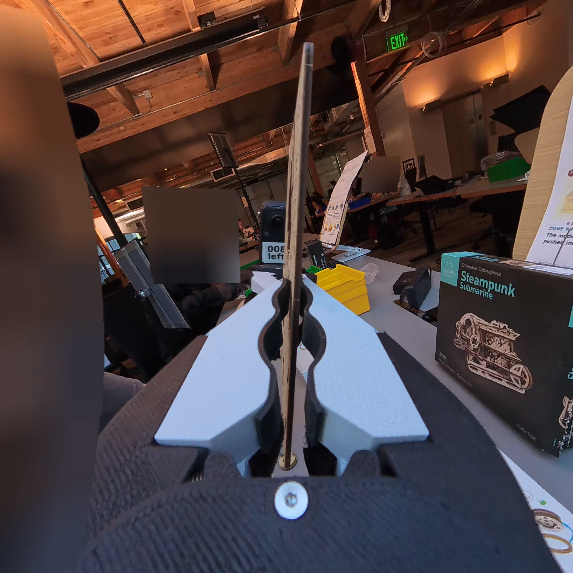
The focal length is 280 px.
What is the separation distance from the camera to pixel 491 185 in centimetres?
193.5

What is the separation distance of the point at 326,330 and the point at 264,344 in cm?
2.1

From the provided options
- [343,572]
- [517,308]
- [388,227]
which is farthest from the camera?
[388,227]

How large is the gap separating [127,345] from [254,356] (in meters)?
1.44

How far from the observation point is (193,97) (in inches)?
187.24

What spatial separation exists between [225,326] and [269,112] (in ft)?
18.38

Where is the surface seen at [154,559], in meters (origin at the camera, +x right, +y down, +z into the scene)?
(-0.020, 0.042, 0.041)

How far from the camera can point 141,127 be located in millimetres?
4773

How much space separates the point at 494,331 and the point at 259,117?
5432 mm

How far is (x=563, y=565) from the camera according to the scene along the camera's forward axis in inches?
7.41

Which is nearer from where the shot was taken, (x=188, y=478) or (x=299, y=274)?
(x=188, y=478)

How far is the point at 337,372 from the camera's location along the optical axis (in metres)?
0.08

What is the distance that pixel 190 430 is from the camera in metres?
0.07

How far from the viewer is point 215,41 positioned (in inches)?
134.82

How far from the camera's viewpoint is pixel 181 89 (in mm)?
4723

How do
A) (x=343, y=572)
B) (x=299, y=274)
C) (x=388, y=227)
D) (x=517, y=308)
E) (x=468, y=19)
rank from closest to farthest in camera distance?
(x=343, y=572), (x=299, y=274), (x=517, y=308), (x=388, y=227), (x=468, y=19)

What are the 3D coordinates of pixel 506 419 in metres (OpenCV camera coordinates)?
(0.248, 0.150, 0.299)

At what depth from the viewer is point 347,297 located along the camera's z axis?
70.5cm

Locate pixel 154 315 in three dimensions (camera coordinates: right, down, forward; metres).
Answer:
(-0.440, 0.102, 0.955)

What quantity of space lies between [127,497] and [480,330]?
38.7 centimetres

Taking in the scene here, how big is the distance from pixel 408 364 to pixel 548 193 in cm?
36.0

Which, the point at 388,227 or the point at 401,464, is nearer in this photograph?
the point at 401,464

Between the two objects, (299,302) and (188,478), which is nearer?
(188,478)
